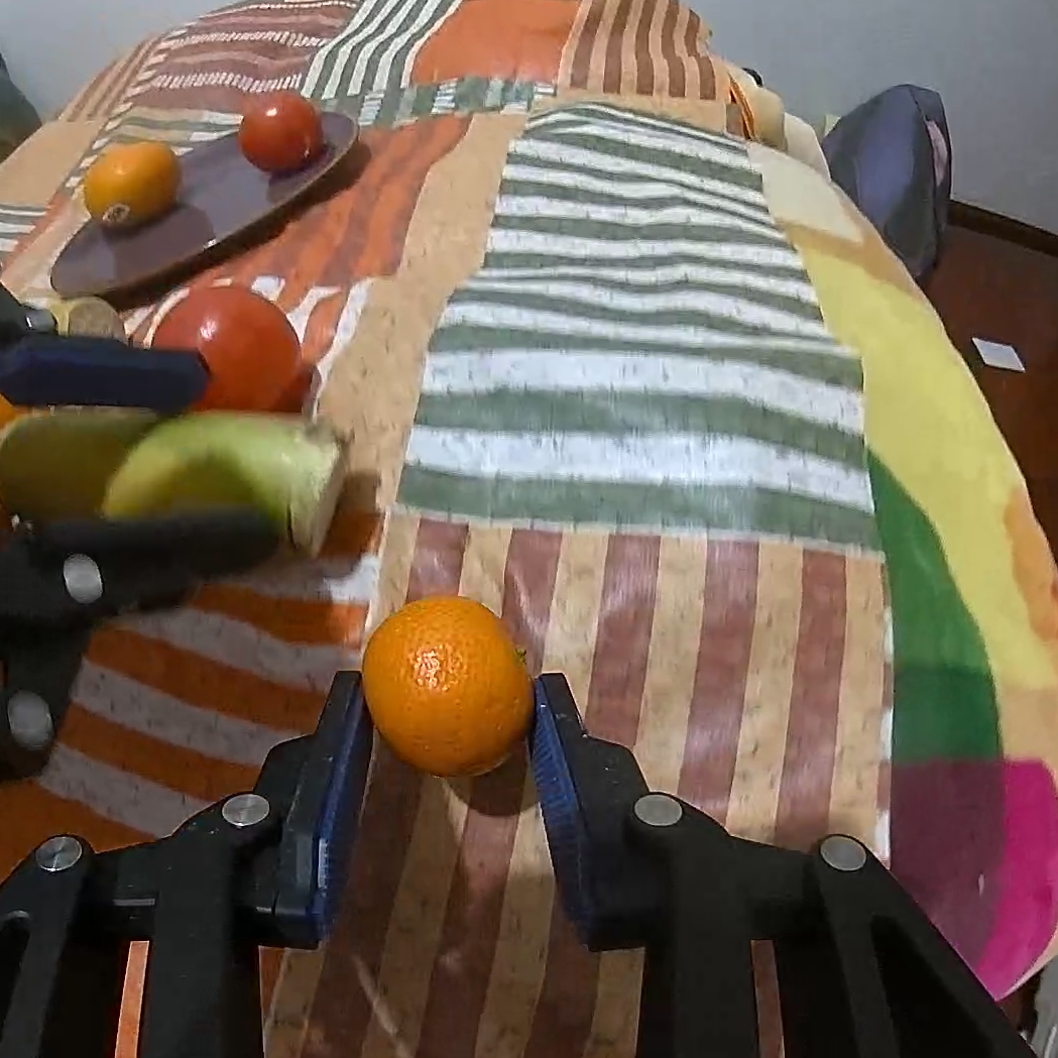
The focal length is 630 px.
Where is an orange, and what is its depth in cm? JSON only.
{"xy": [442, 668], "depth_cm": 10.1}
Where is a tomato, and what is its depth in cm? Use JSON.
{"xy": [279, 135], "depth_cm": 27.5}
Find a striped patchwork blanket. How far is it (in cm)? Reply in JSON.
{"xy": [643, 399], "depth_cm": 15.1}
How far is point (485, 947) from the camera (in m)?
0.111
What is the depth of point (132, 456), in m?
0.136
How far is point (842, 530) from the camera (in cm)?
13.0
